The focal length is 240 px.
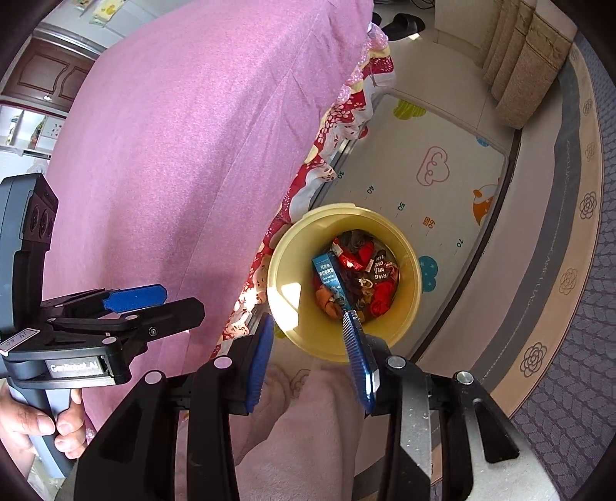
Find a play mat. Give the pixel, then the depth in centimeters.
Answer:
(424,154), 60.0 centimeters

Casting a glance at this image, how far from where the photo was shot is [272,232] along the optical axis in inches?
18.40

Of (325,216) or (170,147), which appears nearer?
(170,147)

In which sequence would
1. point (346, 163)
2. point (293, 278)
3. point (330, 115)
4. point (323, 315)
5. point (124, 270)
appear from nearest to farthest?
point (124, 270), point (330, 115), point (293, 278), point (323, 315), point (346, 163)

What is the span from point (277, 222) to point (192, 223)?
0.216m

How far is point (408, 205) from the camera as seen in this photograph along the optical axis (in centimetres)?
62.1

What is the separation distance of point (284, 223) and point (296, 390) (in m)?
0.577

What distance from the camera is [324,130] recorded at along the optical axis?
0.448 m

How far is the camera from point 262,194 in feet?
1.119

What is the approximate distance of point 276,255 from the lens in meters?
0.451

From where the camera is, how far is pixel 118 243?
0.254m

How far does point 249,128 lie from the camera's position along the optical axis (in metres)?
0.262

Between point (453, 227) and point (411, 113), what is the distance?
388 mm

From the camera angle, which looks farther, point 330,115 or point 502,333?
point 330,115

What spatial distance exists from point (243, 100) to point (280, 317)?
0.375 meters

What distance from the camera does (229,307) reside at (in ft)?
1.444

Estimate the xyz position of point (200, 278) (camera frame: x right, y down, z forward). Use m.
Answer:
(-0.164, 0.030, 0.337)

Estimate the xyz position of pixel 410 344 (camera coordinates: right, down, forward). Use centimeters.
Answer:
(30.6, 25.4, 61.7)
